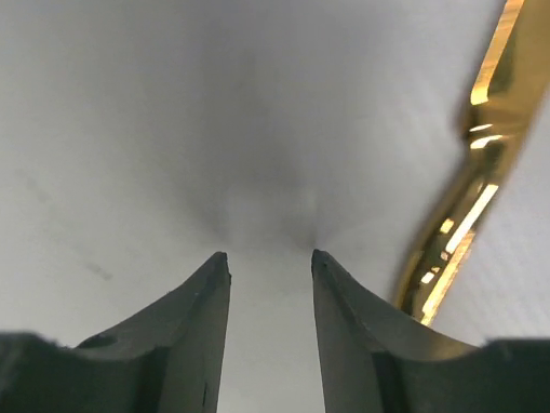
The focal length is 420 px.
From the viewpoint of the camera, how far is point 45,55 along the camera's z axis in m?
0.121

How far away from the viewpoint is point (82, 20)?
0.114 meters

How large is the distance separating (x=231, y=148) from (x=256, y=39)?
0.113ft

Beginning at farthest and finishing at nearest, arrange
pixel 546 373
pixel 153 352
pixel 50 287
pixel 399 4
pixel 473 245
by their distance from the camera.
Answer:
pixel 50 287, pixel 473 245, pixel 399 4, pixel 153 352, pixel 546 373

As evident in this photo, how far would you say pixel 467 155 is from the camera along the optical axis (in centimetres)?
12.7

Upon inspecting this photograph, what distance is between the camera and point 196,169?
139 mm

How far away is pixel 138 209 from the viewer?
5.95 inches

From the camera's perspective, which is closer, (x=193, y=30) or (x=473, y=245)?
(x=193, y=30)

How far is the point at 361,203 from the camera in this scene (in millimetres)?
142

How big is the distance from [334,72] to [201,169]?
5.2cm

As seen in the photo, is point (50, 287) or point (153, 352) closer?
point (153, 352)

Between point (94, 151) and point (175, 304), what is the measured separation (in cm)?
7.0

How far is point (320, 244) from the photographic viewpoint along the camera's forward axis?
0.154 meters

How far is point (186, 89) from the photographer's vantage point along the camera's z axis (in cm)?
12.3

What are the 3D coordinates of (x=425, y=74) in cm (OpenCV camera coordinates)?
(4.1, -3.6, 11.5)

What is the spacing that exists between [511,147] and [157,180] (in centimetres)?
11.2

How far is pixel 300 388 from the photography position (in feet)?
0.695

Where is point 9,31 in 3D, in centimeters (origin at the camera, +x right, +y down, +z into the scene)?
(-7.5, -4.9, 11.7)

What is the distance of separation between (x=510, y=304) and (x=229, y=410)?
0.154 meters

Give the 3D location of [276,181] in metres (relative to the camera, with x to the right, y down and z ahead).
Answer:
(0.000, -0.008, 0.139)

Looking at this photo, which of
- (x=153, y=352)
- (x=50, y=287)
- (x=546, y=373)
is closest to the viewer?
(x=546, y=373)

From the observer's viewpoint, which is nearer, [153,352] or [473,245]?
[153,352]
